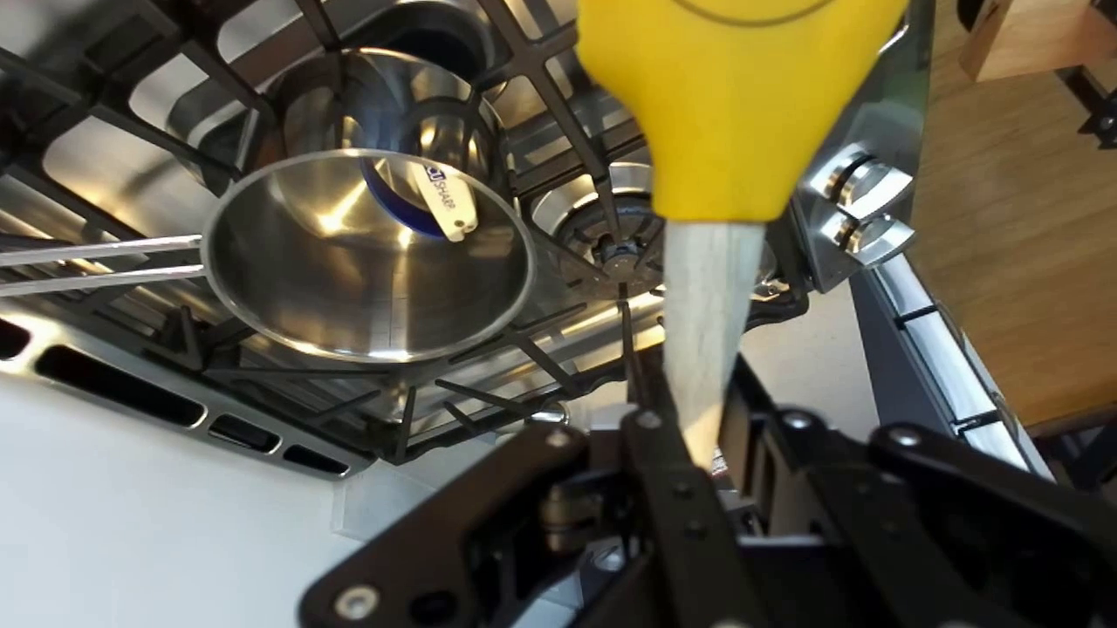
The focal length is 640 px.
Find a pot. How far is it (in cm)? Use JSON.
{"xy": [366, 296], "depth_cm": 43.1}
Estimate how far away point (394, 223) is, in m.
0.440
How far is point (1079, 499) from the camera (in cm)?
10.1
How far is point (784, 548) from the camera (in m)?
0.093
